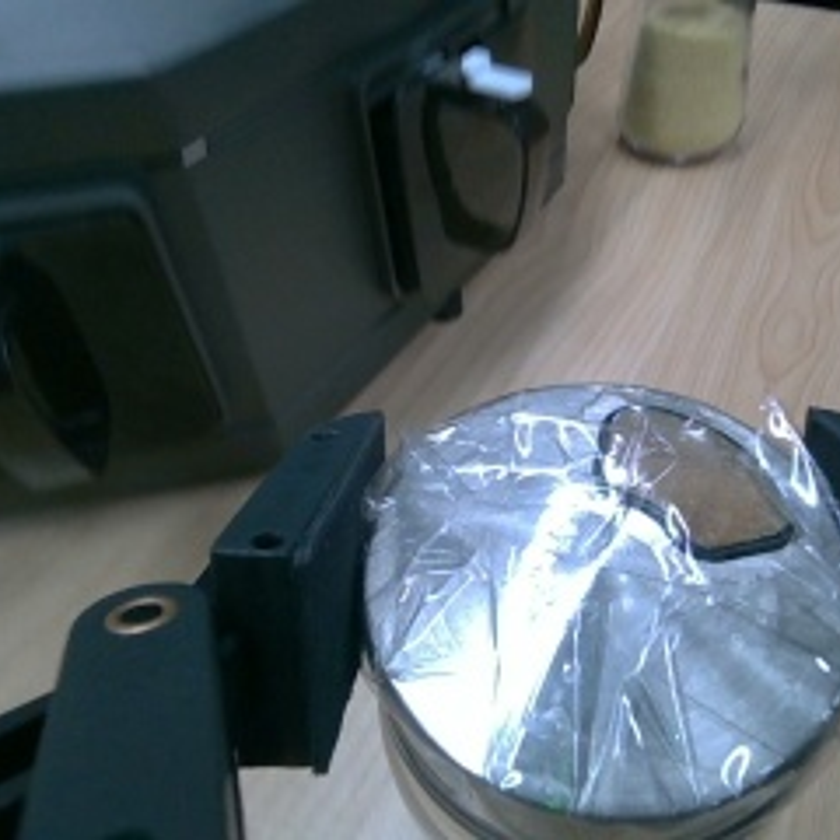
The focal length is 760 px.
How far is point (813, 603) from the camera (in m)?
0.078
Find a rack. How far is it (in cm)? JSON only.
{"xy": [124, 225], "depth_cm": 19.9}
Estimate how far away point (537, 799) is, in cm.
6.6
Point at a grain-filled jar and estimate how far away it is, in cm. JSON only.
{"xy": [684, 71], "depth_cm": 43.6}
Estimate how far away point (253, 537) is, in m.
0.072
